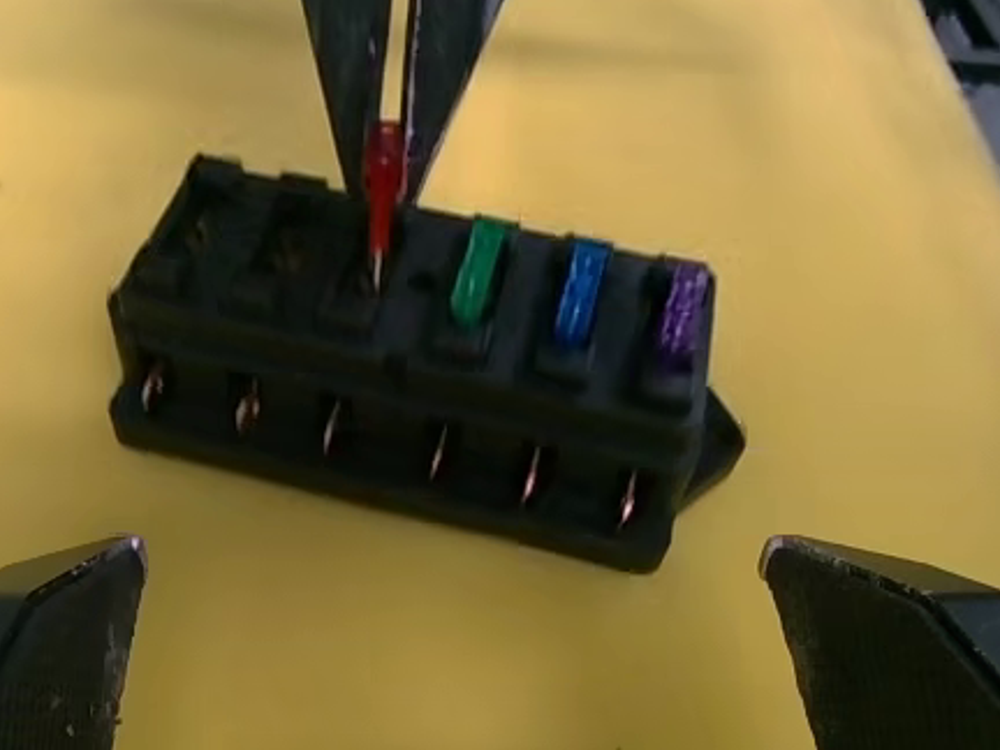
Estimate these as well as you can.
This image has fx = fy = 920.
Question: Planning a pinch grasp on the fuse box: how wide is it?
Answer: 5.0cm.

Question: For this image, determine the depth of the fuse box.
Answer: 13.6cm.

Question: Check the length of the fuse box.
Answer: 10.6cm.

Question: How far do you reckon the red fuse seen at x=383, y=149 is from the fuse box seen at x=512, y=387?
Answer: 3.9cm.

